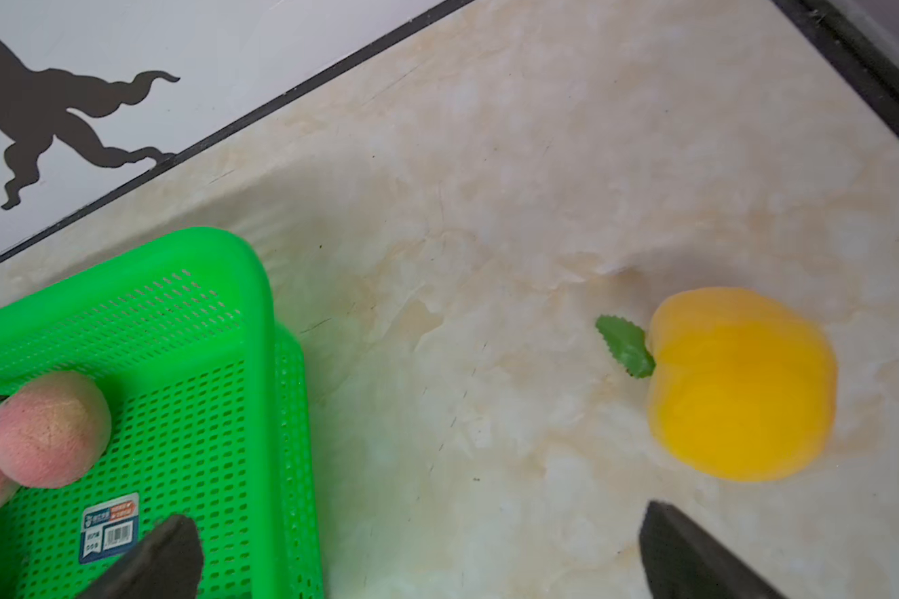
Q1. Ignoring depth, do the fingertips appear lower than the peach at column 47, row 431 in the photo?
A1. yep

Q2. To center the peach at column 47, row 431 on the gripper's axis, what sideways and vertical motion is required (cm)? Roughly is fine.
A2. left: 26 cm, then down: 14 cm

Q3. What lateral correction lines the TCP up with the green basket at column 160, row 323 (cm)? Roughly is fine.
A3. left: 19 cm

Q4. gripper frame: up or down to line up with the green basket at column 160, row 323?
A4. down

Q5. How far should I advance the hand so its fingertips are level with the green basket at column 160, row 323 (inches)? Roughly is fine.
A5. roughly 8 in

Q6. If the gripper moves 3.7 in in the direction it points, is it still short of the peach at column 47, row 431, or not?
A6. yep

